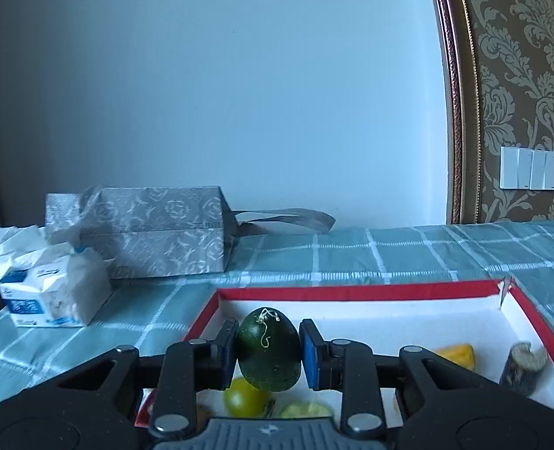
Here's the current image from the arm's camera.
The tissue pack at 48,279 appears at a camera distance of 30.6 centimeters.
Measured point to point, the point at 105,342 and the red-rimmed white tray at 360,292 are 27.3 centimeters apart.
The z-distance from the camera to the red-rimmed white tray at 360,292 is 31.3 centimeters.
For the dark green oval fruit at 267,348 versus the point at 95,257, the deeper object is the point at 95,257.
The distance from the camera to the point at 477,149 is 55.5 centimeters.
